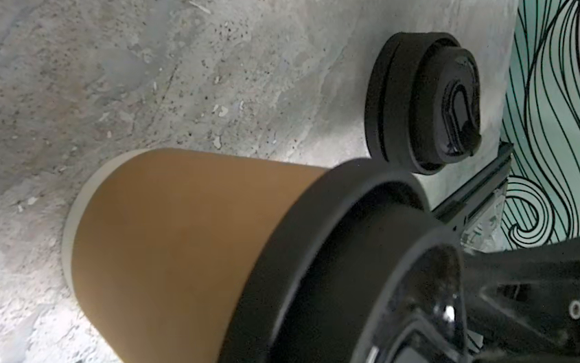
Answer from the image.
Distance of pixel 371,138 from the lens? Answer: 31.1 centimetres
Depth of pixel 377,194 from the viewer? Answer: 11.2 centimetres
Give me the difference in range between pixel 549,54 and pixel 334,289, the first being farther. Answer: 53.0 centimetres
